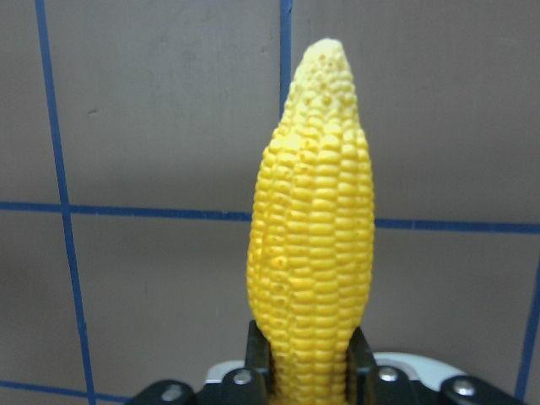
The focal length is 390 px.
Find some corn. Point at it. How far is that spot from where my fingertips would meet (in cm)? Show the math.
Where the fingertips would meet: pixel (302, 344), depth ≈ 16.0 cm
Corn: pixel (310, 252), depth ≈ 13.4 cm
Ahead = object depth − fingertip depth = 13.4 − 16.0 = -2.6 cm
Right of the fingertips ≈ 0.1 cm
Down from the fingertips ≈ -4.1 cm
Distance = √(ahead² + right² + down²) = √((-2.6)² + 0.1² + (-4.1)²) = 4.9 cm
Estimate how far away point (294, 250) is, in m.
0.135
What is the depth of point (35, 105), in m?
0.391
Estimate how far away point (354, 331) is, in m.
0.144
